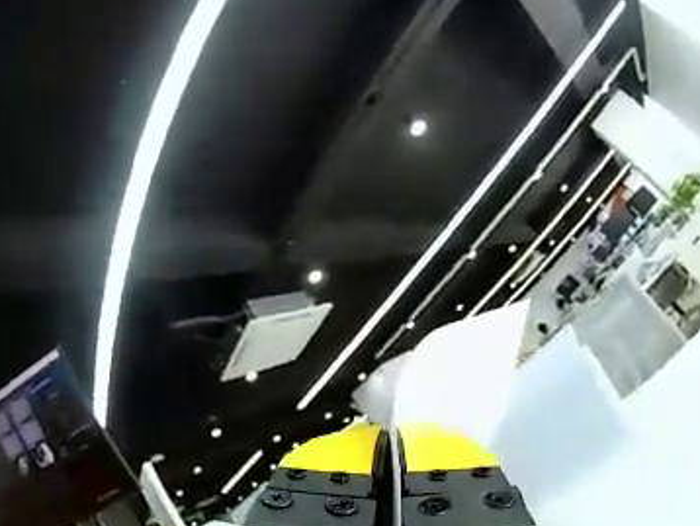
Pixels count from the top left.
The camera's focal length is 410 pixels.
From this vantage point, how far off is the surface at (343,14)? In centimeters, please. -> ~207.5 cm
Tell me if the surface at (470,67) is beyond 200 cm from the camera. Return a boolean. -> true
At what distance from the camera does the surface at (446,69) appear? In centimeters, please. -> ~275.4 cm
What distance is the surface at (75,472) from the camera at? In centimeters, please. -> ~68.7 cm
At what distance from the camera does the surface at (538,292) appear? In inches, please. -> ~210.8 in
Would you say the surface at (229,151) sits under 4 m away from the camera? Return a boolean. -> true
